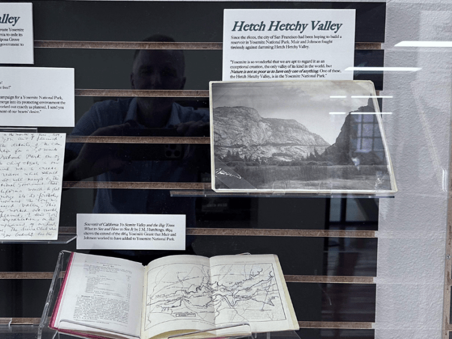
- range the white placard at (2, 96) to the clear acrylic shelf at (272, 194): 0.407 meters.
- range the black and white photograph at (298, 137) to the book page with map at (250, 292): 0.223 meters.
- range pixel (73, 277) to pixel (31, 288): 0.093 meters.
- range pixel (392, 264) to pixel (62, 158): 0.507 meters.
